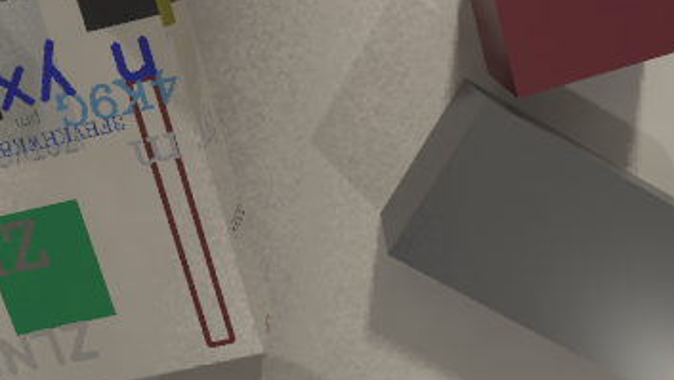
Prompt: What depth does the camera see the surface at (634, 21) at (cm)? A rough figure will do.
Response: 15

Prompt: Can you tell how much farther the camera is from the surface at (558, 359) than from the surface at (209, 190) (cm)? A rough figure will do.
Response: 4

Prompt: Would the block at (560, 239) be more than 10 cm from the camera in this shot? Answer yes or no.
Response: yes

